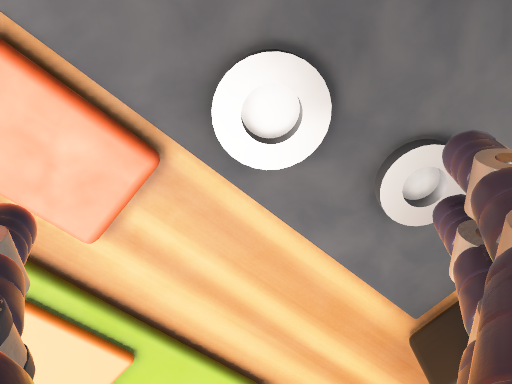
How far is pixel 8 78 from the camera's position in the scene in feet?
0.640

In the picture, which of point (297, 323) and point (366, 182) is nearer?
point (366, 182)

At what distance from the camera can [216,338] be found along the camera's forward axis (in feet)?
1.009

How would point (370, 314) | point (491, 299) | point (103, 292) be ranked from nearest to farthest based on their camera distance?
point (491, 299), point (103, 292), point (370, 314)

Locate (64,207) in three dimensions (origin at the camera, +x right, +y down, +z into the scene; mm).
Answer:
(-114, 9, 230)

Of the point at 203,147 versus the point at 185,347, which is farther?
the point at 185,347

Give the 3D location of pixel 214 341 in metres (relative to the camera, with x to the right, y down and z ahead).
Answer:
(-0.033, 0.120, 0.309)

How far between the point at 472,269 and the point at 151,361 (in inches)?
10.34

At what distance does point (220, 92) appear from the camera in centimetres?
20.4

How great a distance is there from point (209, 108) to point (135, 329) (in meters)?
0.172

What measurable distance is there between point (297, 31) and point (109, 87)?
105 millimetres

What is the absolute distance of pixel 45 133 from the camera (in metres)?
0.209

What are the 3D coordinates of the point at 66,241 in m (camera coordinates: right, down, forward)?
(-0.127, 0.033, 0.259)

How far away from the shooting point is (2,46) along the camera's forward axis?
19.2 cm

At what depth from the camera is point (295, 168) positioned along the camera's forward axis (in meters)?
0.237

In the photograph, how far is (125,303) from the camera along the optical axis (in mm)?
286

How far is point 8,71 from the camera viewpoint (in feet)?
0.635

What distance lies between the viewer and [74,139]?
21.1 cm

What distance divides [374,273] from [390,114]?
117mm

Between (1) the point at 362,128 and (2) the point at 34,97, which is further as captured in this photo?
(1) the point at 362,128

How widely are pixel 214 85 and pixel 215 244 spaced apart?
0.110 metres

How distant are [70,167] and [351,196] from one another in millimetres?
170

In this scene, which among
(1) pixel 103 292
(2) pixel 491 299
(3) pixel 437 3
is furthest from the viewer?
(1) pixel 103 292
